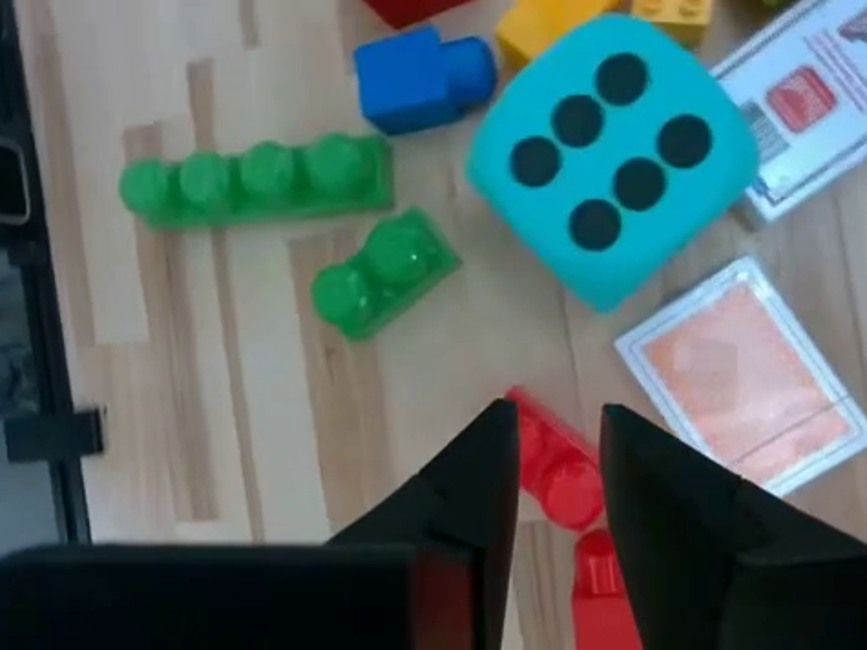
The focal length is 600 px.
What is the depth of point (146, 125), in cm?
31.3
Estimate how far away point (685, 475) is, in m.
0.075
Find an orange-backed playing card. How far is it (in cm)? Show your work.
Pixel: (729, 366)
Edges: (681, 298), (808, 478)
Size in pixels = sqrt((808 - 681)^2 + (478 - 298)^2) = 220 px
Actual size: about 8.9 cm
Depth = focal length * actual size / size in pixels = 600 * 8.9 / 220 = 24.3 cm
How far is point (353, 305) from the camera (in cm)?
25.4
